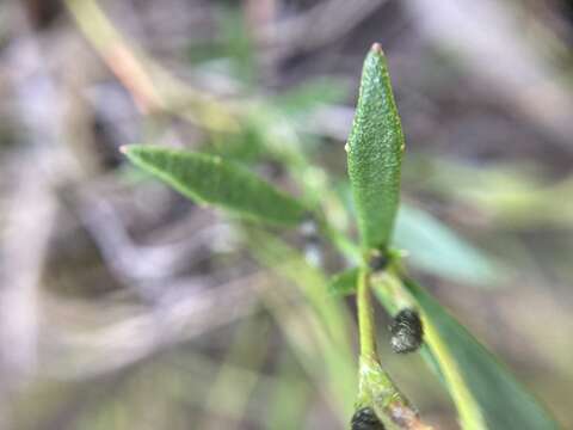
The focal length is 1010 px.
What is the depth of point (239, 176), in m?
0.083
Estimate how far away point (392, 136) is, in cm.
6.8
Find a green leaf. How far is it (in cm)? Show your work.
Pixel: (376, 154)
Endpoints: (376, 44), (376, 247)
Size in the image = 247 - 44 = 203 px
Real size ≈ 1.4 cm
Depth = focal length * real size / size in the image = 1010 * 1.4 / 203 = 7.0 cm
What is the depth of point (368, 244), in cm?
8.0
